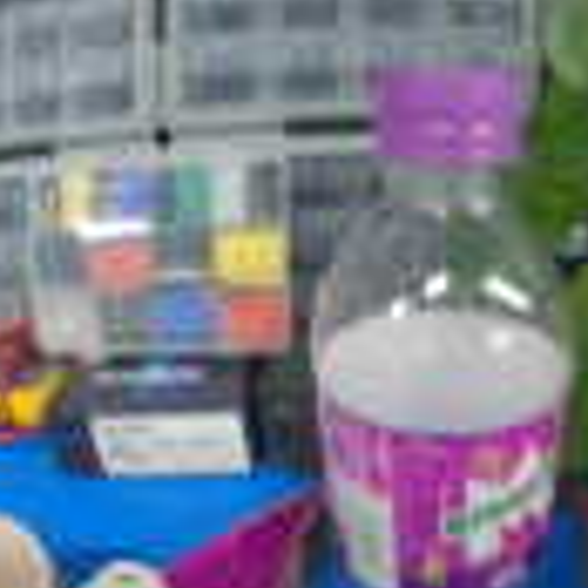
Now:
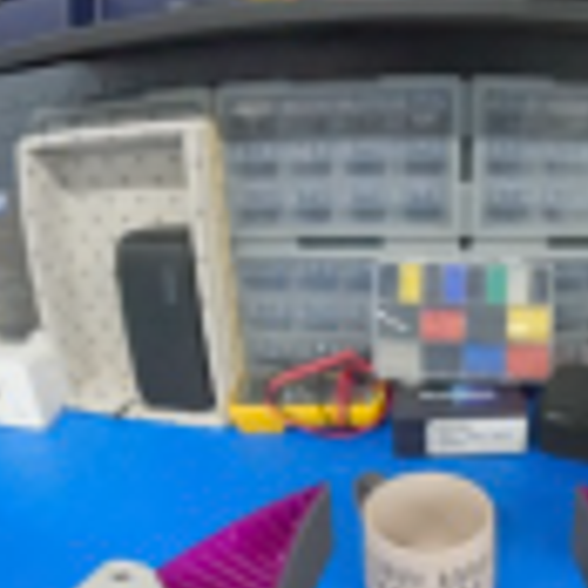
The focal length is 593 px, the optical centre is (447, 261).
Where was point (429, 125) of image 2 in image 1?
out of view
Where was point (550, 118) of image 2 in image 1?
out of view
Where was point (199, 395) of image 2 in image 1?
out of view
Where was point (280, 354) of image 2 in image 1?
out of view
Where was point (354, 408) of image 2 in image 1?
[16, 398]
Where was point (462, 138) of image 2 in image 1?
out of view
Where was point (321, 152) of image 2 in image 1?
out of view
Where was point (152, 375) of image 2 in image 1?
out of view
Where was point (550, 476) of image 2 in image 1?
hidden
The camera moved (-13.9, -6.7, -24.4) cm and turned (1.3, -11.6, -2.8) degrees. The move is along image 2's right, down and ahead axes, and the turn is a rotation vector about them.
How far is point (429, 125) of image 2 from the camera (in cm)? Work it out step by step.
Same point in image 1: out of view, so can't triangulate
Depth ~ 62.2 cm
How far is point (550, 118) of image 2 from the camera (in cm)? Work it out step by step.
Same point in image 1: out of view, so can't triangulate
Depth ~ 62.2 cm
